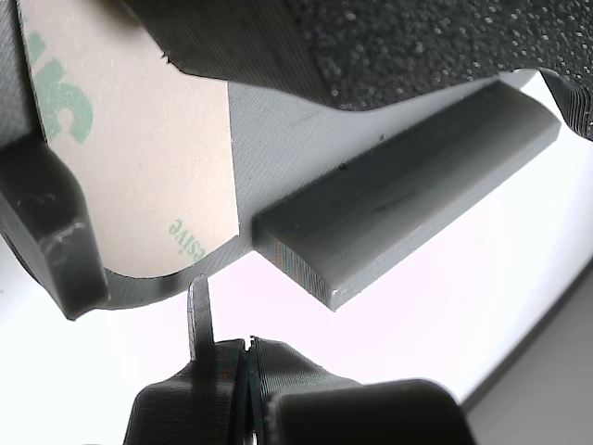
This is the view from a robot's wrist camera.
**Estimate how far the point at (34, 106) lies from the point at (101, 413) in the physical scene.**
It's about 15.5 cm.

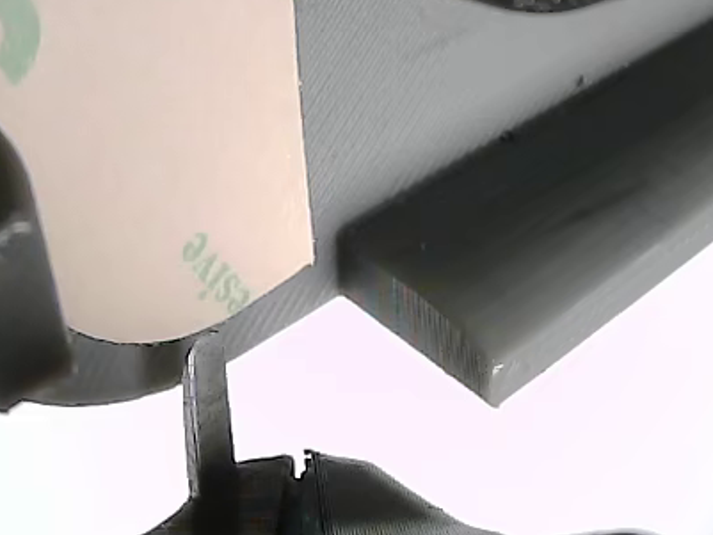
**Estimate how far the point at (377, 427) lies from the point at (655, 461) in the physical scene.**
It's about 16.5 cm.

